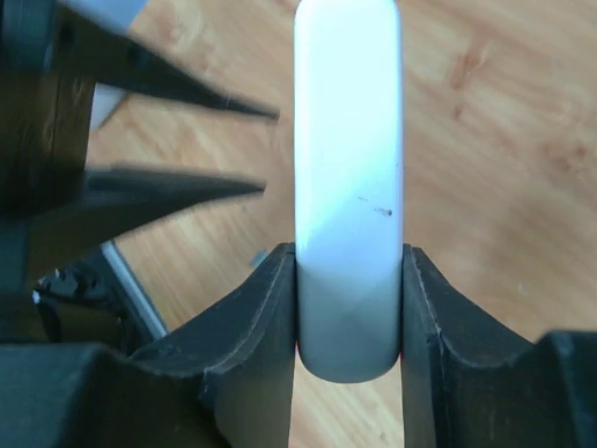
Q: Is the spot at [428, 278] or the spot at [98, 185] the nearer one? Format: JSON
A: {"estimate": "spot at [428, 278]"}
Q: How far does the camera sit from the spot at [156, 229] in inches? Format: JSON
A: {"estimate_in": 16.6}
Q: Depth check: which is nearer the camera, the spot at [508, 324] or the white stapler at [347, 158]? Format: JSON
A: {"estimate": "white stapler at [347, 158]"}
Q: Between the spot at [203, 23] and the white stapler at [347, 158], how far is it in inches? Format: JSON
A: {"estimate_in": 14.9}
Q: What's the depth of the spot at [116, 271] in this frame in inches? Format: JSON
A: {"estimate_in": 17.0}
Q: Need depth of the spot at [203, 23] from the camera. In inches, please. Format: JSON
A: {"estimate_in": 17.7}
Q: Checking: how far is the spot at [159, 21] from my camera right now in inches? Format: JSON
A: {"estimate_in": 19.0}
